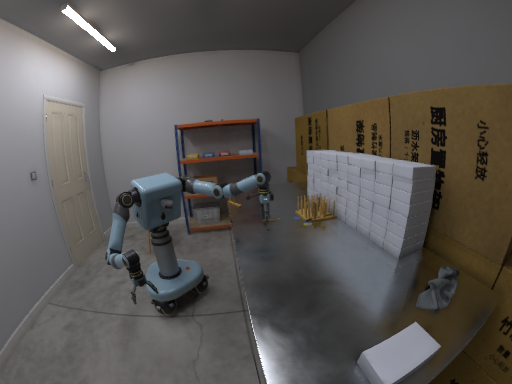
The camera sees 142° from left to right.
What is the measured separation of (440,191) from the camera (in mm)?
614

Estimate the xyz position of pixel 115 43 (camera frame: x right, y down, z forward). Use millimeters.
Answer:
(-1770, -1871, 1701)

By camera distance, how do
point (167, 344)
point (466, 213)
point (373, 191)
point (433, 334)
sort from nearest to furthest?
point (433, 334)
point (466, 213)
point (373, 191)
point (167, 344)

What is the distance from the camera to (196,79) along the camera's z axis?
2.703m

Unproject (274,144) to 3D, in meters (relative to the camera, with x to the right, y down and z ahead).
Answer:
(0.288, -0.739, 3.156)

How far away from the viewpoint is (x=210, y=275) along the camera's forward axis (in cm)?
185.5

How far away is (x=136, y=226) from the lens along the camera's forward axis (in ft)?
9.956

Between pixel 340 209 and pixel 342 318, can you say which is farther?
pixel 340 209

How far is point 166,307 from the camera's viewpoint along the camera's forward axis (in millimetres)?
1244

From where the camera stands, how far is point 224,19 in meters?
1.769

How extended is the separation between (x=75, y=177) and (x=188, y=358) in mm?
2486

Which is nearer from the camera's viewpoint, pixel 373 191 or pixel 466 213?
pixel 466 213

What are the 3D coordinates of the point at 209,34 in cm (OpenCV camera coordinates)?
(-60.1, -203.7, 209.2)

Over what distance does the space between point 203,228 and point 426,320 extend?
2.711 meters

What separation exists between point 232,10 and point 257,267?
238.6cm

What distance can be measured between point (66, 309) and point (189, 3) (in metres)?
3.121

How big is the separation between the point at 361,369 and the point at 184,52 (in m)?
3.601

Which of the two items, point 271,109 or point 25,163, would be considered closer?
point 25,163

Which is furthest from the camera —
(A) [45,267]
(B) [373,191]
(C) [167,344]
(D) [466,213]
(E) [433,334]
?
(A) [45,267]

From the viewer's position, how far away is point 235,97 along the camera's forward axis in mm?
2878

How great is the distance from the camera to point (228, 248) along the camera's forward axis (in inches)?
93.32

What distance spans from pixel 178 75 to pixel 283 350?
3.334 meters

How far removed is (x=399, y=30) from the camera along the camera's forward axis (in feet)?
3.201
